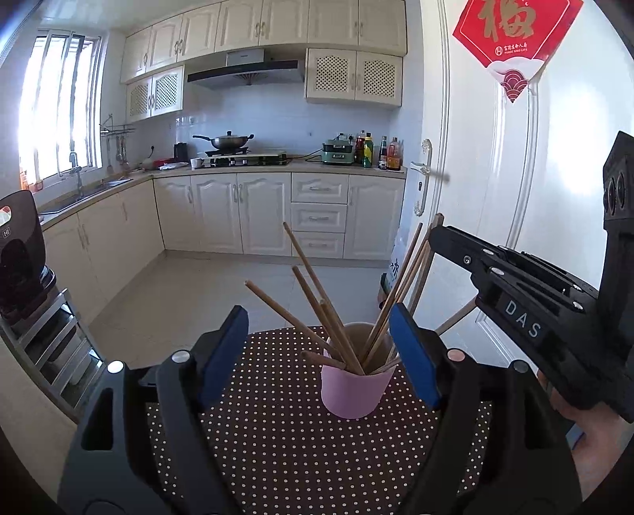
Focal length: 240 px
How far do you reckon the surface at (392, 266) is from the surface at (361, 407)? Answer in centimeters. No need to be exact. I'd say 117cm.
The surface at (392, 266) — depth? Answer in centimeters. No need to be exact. That's 134cm.
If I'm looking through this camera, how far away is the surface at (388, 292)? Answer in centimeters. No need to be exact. That's 128cm.
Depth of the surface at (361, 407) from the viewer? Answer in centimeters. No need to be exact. The depth is 24cm.
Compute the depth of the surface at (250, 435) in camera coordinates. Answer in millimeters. The depth is 219mm.
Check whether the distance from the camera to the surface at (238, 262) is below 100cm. nope
